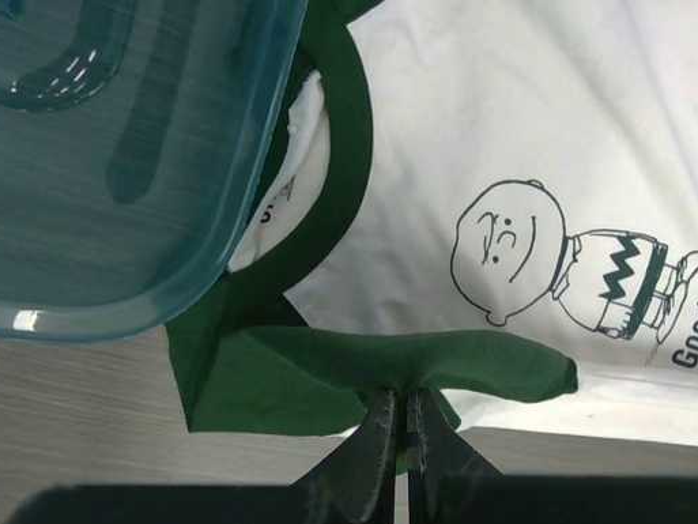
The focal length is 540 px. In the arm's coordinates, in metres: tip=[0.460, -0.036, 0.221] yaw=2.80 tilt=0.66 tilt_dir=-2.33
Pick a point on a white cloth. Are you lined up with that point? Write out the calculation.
White cloth: at (612, 180)
Where the gripper would land if lowered vertically: (312, 273)
Gap right in the image ~ 0.213 m
Gap up in the image ~ 0.058 m
Image right, in the arm's axes = (cos(yaw), sin(yaw)) = (cos(2.80), sin(2.80)) = (-0.942, 0.335)
Image up, in the arm's axes = (-sin(yaw), cos(yaw)) = (-0.335, -0.942)
Move = gap right * image right + gap up * image up = 0.213 * (-0.942, 0.335) + 0.058 * (-0.335, -0.942) = (-0.220, 0.017) m
Target = tip + move = (0.460, -0.036) + (-0.220, 0.017) = (0.240, -0.019) m
Length of the move = sqrt((-0.220)**2 + 0.017**2) = 0.221 m
Lined up (within 0.02 m)? 0.221 >= 0.02, so no
